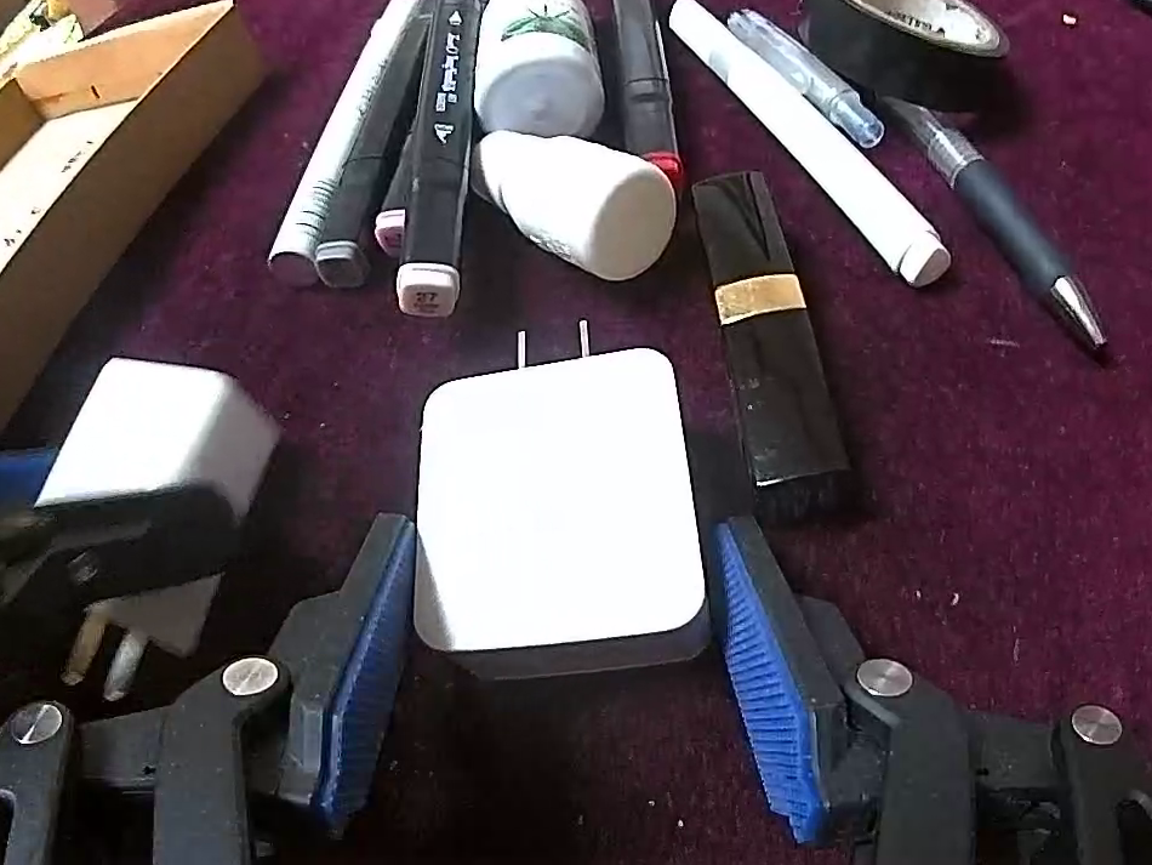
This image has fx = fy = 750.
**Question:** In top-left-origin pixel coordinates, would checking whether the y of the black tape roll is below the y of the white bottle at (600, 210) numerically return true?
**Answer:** yes

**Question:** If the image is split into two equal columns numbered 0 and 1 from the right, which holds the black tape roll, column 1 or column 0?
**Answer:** column 0

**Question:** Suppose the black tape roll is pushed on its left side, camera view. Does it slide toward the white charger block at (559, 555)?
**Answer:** no

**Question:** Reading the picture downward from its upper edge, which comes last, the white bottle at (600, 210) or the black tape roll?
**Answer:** the white bottle

